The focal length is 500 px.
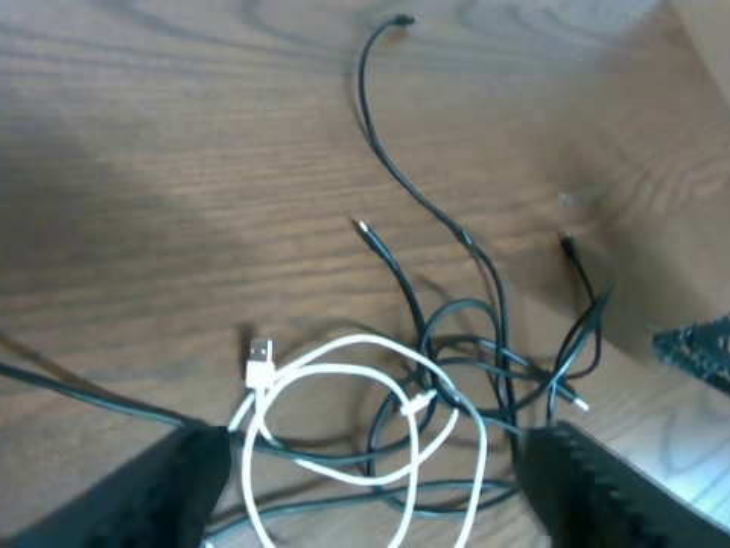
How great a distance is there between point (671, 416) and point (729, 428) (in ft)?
0.303

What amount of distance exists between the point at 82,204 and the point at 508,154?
0.358m

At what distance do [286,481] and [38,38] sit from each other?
29.5 cm

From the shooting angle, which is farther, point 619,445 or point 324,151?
point 619,445

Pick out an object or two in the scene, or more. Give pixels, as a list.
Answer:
- white cable (414,442)

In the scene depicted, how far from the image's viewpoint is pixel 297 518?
26.9 cm

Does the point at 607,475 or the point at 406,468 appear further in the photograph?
the point at 406,468

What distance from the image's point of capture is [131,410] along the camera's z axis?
249 mm

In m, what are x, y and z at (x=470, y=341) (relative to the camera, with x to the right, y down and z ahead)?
(0.079, 0.050, 0.365)

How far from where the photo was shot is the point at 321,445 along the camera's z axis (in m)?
0.289

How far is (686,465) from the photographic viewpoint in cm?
43.4

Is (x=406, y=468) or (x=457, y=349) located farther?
(x=457, y=349)

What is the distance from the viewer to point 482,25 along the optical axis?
20.65 inches

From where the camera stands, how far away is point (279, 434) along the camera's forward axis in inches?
11.01

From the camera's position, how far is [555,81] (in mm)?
555

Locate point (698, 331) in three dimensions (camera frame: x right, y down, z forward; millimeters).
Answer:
(207, 35, 297)

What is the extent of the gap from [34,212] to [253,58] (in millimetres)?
186

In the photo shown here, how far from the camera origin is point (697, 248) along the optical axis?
22.66 inches
